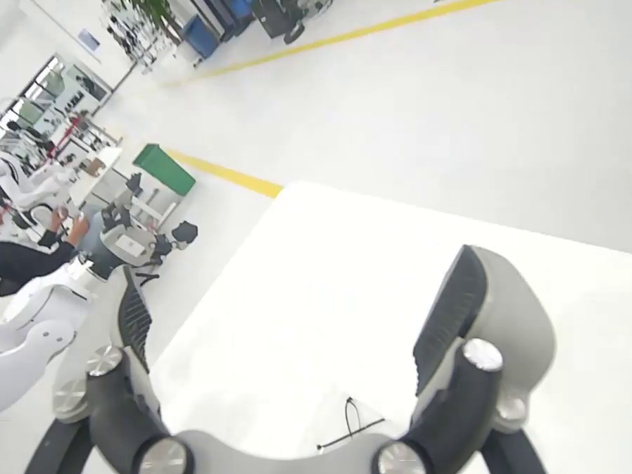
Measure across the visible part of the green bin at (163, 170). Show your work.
True size: about 49.5 cm
Edge pixels: (141, 152), (192, 186)
Apparent size = sqrt((192 - 141)^2 + (186 - 152)^2) = 61 px
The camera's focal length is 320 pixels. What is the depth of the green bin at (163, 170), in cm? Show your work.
Depth = focal length * true size / apparent size = 320 * 49.5 / 61 = 259.7 cm
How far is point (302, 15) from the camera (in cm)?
332.8
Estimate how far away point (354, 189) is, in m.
1.585
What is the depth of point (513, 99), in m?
1.311
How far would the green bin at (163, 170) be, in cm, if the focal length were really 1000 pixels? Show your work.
Depth = focal length * true size / apparent size = 1000 * 49.5 / 61 = 811.5 cm
